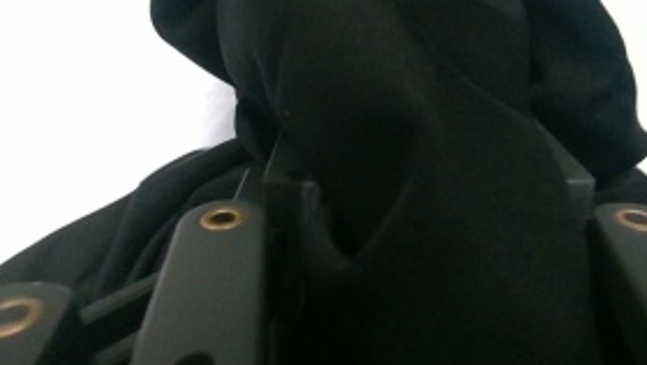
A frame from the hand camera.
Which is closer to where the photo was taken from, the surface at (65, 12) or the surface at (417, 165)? The surface at (417, 165)
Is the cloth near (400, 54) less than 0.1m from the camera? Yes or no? Yes
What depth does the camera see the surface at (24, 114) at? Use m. 0.141m
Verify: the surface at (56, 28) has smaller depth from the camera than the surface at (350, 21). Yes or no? No
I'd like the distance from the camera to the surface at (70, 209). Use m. 0.132m
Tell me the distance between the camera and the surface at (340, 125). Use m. 0.081m
